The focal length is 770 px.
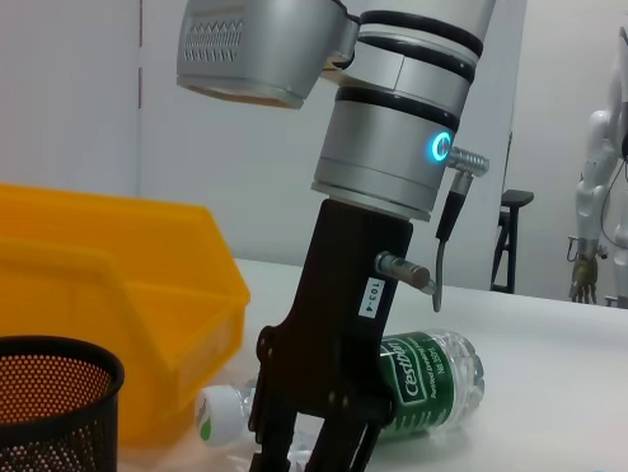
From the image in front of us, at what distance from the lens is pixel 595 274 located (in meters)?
2.364

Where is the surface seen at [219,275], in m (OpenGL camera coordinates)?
(-0.064, -0.027, -0.524)

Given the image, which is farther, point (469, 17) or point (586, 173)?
point (586, 173)

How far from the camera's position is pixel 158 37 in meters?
0.830

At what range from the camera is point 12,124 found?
612mm

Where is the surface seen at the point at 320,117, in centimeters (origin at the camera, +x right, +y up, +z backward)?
(0.7, 12.6, -82.1)

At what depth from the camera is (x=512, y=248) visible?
218.0cm

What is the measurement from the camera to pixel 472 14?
12.21 inches

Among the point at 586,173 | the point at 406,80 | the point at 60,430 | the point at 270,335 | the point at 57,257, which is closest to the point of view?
the point at 60,430

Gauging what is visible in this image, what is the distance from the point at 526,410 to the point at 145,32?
55.5 centimetres

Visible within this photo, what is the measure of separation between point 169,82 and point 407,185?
1.891ft

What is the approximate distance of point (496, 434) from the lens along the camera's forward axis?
1.623 ft

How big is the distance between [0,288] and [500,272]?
205.8 cm

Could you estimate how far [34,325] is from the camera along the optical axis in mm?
421

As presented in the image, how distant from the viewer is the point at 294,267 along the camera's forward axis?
82.6cm

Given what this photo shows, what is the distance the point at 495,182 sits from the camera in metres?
0.812

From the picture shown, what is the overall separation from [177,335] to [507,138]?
1.421 ft

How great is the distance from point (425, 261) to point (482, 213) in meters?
0.078

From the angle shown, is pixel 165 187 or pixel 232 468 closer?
pixel 232 468

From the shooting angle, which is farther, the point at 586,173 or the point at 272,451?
the point at 586,173

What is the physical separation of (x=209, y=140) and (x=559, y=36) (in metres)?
2.047

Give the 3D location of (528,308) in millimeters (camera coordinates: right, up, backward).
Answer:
(202, -69, -747)

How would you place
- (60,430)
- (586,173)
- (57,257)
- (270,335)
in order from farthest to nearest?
(586,173), (57,257), (270,335), (60,430)
